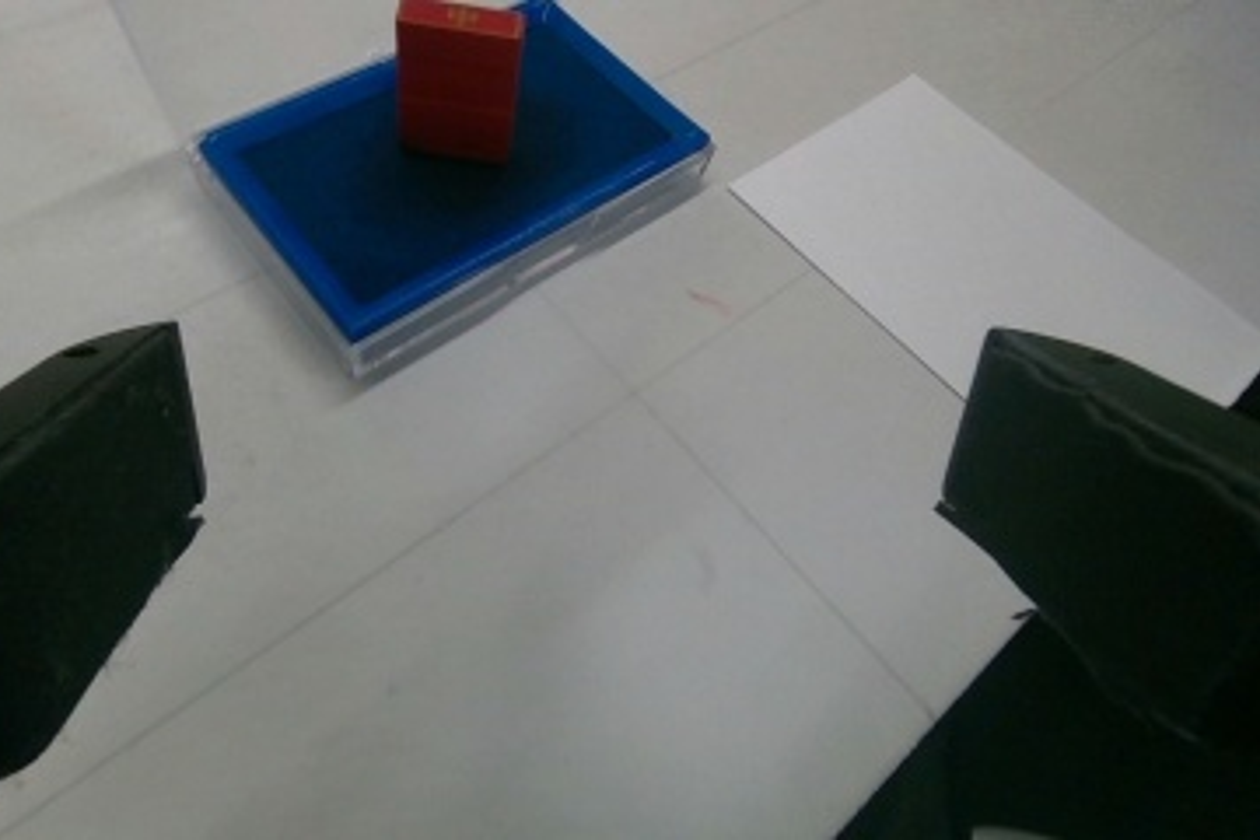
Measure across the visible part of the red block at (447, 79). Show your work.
Actual size ≈ 3.1 cm
Endpoints: (401, 74), (516, 87)
Size in pixels = √((516 - 401)² + (87 - 74)²) = 116 px
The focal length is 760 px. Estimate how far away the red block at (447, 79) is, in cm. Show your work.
Depth = focal length · actual size / size in pixels = 760 · 3.1 / 116 = 20.3 cm
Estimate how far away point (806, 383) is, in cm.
21.8
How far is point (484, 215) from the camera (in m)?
0.217
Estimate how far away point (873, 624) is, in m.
0.187
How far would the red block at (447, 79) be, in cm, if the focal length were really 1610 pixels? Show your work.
Depth = focal length · actual size / size in pixels = 1610 · 3.1 / 116 = 43.0 cm
